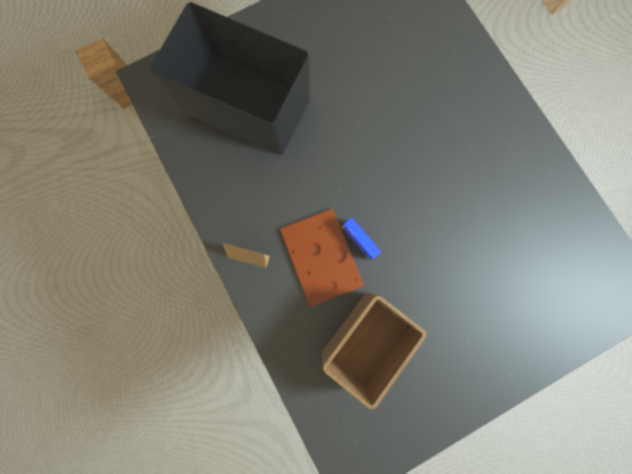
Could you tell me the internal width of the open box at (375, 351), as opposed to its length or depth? Approx. 10.8 centimetres.
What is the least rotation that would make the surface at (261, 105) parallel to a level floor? Approx. 0 deg.
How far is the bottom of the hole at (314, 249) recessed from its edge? Approx. 0.7 centimetres.
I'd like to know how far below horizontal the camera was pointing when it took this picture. Approx. 83 deg.
